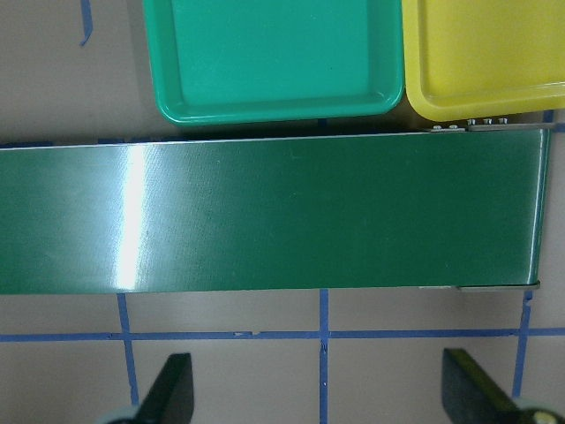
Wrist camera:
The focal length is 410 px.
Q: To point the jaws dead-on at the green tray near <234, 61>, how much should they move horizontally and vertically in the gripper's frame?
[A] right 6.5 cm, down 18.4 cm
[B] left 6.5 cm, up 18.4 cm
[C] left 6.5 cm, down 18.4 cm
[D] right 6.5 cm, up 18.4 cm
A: [B]
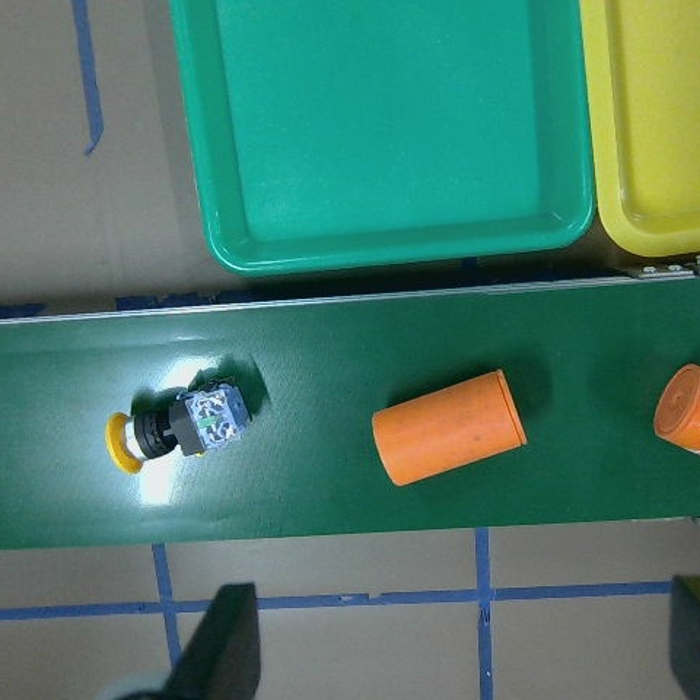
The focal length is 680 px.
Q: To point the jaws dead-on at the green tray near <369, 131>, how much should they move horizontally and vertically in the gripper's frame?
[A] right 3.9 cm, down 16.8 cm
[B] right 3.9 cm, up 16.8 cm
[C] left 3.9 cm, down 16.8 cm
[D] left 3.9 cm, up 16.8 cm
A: [D]
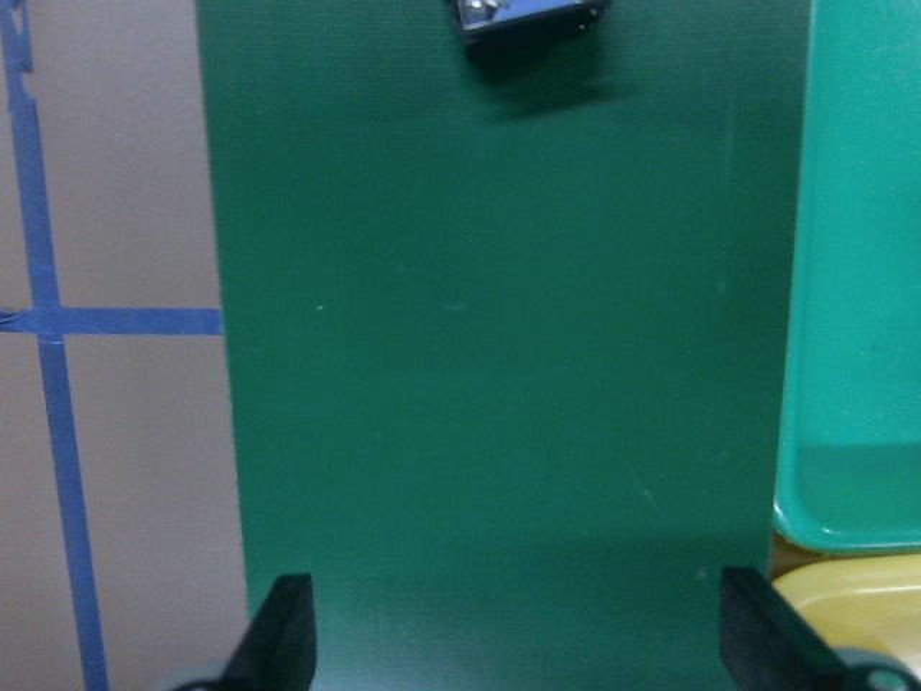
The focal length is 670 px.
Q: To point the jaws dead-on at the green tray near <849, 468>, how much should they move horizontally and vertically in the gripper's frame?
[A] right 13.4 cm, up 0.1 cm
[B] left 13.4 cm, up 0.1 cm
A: [A]
